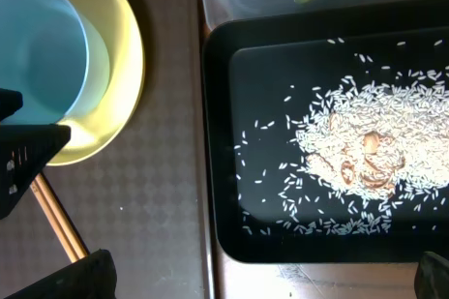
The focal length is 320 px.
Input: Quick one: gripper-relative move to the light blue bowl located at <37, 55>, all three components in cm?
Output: Move 21.7 cm to the left, 4.2 cm up and 24.2 cm forward.
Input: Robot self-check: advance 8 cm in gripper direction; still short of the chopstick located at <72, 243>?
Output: yep
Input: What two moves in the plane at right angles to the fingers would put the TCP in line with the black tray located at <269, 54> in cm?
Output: Adjust 0.6 cm to the right and 4.5 cm up.
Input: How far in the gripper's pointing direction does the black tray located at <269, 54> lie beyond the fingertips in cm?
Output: About 21.1 cm.
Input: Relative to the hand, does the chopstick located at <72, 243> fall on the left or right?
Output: Pretty sure it's left.
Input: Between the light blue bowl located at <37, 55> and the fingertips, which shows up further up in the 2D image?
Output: The light blue bowl located at <37, 55> is further up in the 2D image.
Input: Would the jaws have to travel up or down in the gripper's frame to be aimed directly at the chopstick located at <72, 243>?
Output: In the tool frame, pointing straight at the chopstick located at <72, 243> requires the gripper to move down.
